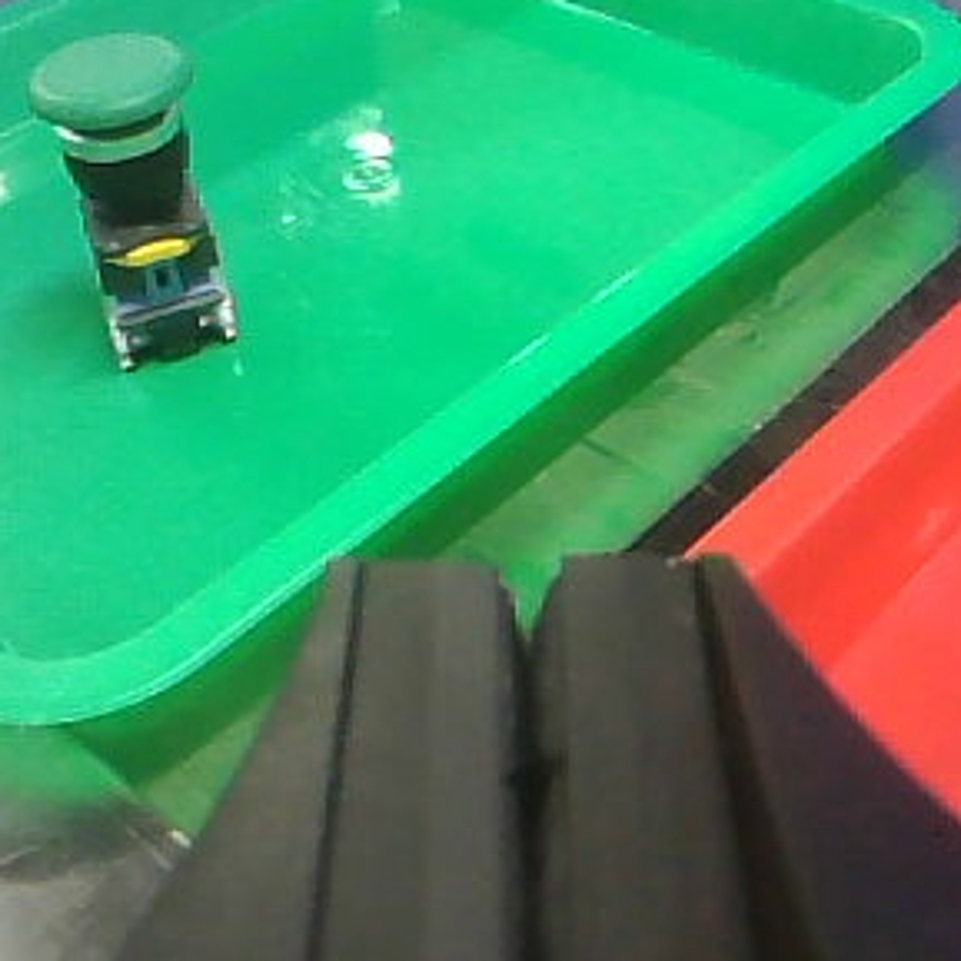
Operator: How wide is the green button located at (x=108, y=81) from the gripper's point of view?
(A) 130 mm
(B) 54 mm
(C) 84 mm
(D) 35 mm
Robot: D
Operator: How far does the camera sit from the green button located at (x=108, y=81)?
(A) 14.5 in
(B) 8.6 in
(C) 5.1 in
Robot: A
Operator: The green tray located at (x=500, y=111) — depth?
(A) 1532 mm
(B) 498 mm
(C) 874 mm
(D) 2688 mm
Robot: B
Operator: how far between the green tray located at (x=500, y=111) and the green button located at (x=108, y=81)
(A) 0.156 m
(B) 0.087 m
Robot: A
